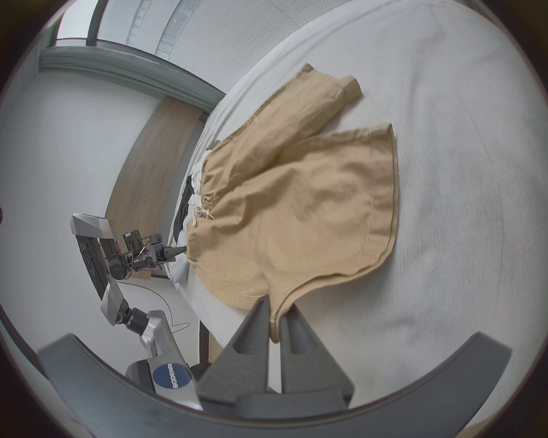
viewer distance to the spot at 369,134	12.5 cm
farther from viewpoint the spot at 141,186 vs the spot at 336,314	The spot at 141,186
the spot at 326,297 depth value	13.6 cm
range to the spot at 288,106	23.2 cm
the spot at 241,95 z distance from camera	52.8 cm
